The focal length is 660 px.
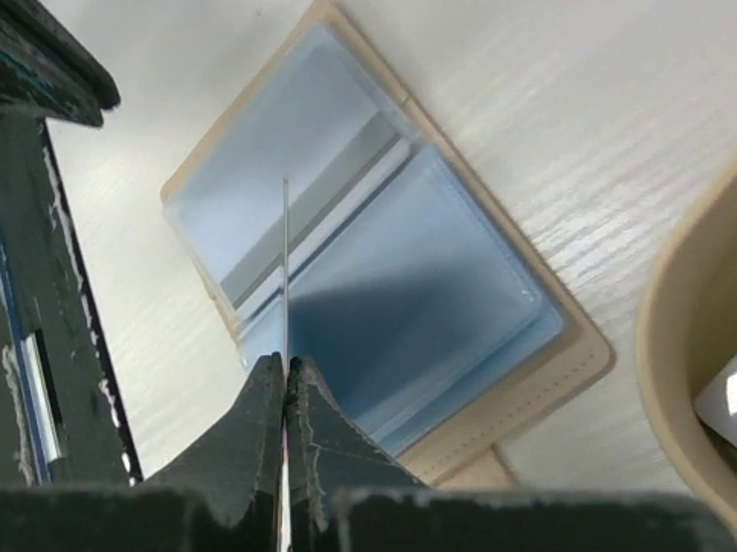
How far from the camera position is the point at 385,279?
203mm

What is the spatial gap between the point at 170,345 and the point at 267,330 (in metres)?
0.059

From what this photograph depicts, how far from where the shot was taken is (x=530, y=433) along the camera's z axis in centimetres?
17.7

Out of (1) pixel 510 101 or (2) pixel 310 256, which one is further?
(2) pixel 310 256

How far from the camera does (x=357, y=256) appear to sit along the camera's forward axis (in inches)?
8.28

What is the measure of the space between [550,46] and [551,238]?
0.055 m

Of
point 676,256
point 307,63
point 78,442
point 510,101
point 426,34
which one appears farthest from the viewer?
point 78,442

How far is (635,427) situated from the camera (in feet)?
0.541

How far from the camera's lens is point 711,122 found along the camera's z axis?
167 millimetres

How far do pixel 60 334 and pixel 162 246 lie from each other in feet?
0.271

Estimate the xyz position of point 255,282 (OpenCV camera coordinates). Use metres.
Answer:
(-0.041, 0.003, 0.236)

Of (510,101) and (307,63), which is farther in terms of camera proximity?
(307,63)

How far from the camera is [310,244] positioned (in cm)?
22.3

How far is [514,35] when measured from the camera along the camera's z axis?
0.199 metres

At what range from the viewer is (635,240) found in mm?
172

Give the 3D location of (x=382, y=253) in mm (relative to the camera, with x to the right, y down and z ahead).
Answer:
(3, -7, 205)

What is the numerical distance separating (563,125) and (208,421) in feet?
0.525
